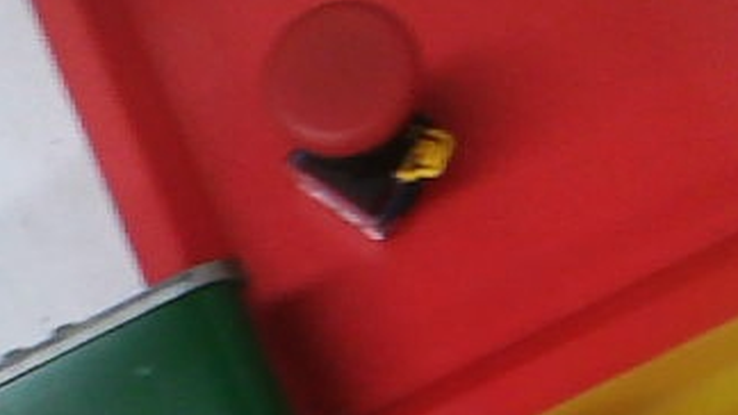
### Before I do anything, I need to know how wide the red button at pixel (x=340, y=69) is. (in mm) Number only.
37

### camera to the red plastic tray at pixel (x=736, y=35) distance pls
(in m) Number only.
0.329

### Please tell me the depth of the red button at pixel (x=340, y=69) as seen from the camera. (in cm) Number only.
26.4

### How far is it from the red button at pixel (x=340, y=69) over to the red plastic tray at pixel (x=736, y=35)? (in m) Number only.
0.136

